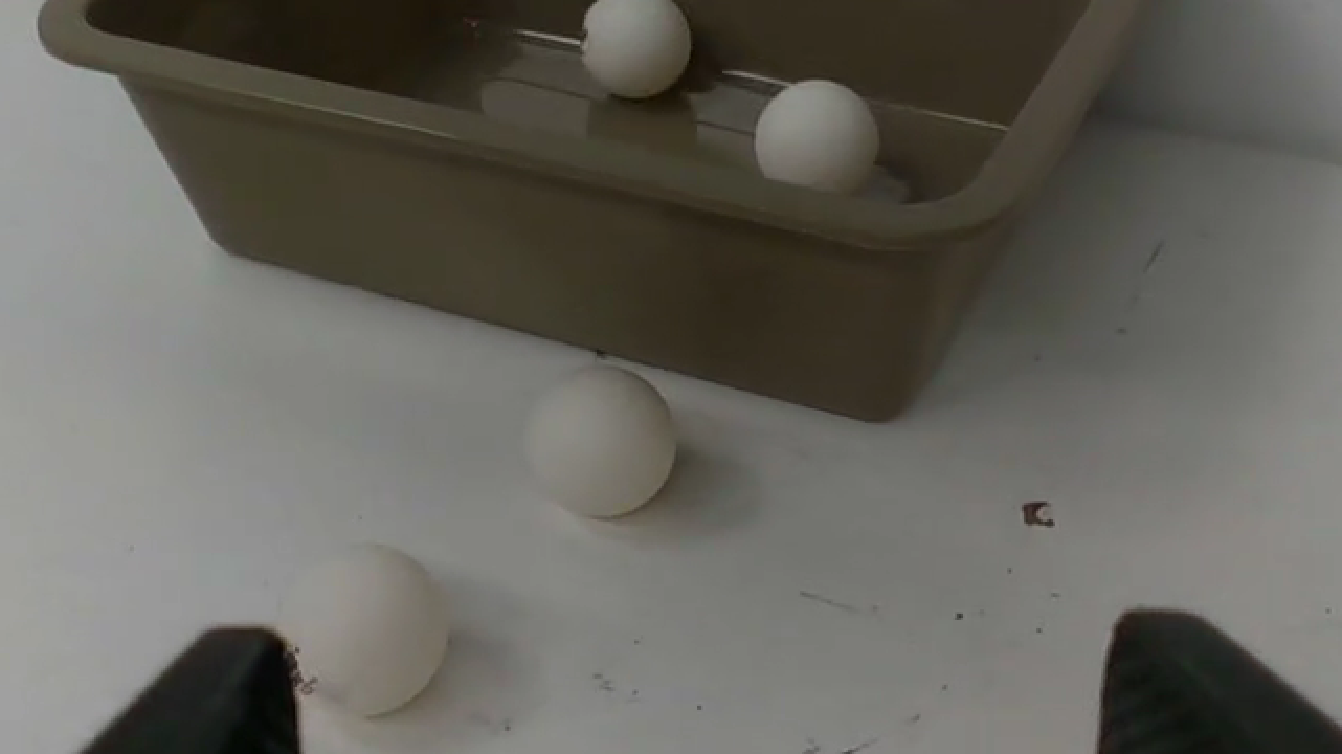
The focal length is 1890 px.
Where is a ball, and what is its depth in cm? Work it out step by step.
Position in the image: (369, 608)
Edges: (340, 553), (394, 709)
Span in the image = sqrt((394 - 340)^2 + (709 - 553)^2) = 165 px
Actual span: about 3.9 cm
Distance from the camera = focal length * actual span / span in the image = 1890 * 3.9 / 165 = 44.7 cm
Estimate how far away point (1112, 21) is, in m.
0.549
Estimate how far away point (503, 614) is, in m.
0.495
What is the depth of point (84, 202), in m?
0.667
